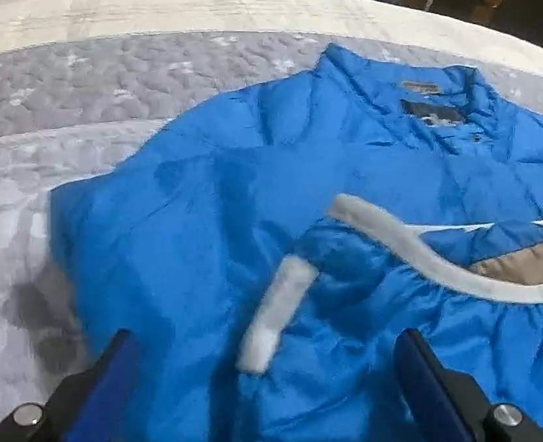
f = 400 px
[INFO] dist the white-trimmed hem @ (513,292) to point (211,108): 19.5 cm
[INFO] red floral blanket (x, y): not in this picture
